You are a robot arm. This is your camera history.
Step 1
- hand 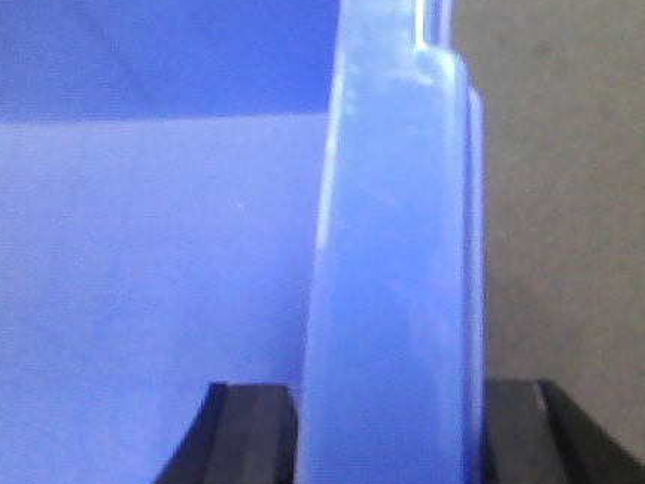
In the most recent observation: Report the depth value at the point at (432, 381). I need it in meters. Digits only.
0.094

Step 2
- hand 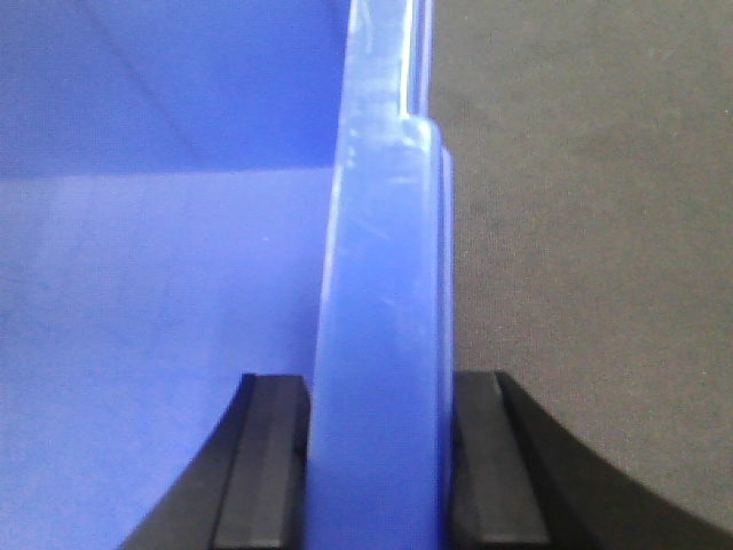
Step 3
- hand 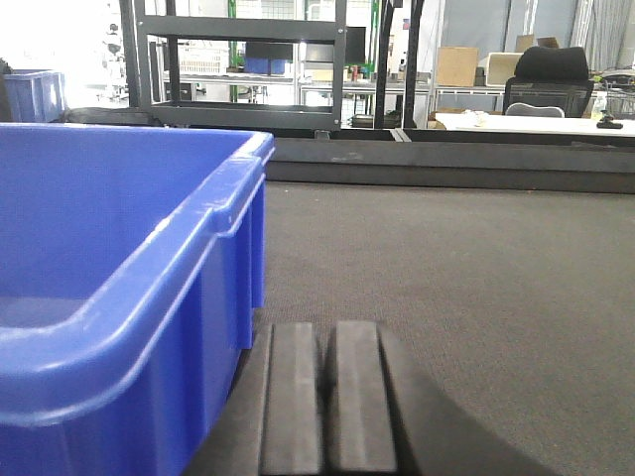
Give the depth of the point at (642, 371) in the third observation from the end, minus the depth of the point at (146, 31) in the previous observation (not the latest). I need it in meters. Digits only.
0.158

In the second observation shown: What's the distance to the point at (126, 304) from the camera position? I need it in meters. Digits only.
0.311

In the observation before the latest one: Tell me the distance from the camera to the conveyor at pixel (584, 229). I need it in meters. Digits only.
0.483

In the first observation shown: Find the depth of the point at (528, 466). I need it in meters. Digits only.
0.092

